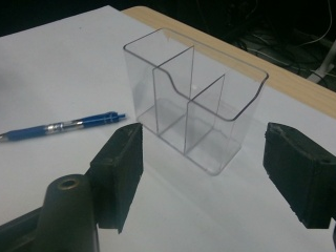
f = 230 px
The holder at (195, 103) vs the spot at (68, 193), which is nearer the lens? The spot at (68, 193).
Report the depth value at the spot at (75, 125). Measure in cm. ~27.9 centimeters.
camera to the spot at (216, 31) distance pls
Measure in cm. ~151.7 centimeters.
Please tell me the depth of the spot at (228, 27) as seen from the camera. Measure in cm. ~158.9 centimeters.
